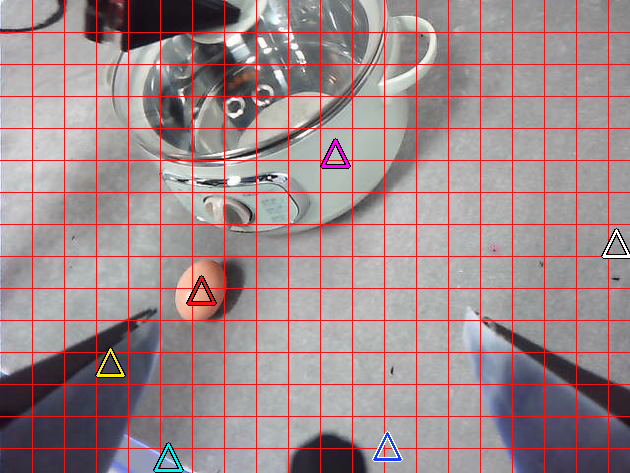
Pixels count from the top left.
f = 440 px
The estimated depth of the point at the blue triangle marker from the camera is 33.1cm.
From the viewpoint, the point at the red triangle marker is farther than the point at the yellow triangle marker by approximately 29.4cm.
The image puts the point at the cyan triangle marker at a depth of 37.1cm.
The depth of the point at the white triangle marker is 35.0cm.
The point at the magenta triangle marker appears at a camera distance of 33.7cm.
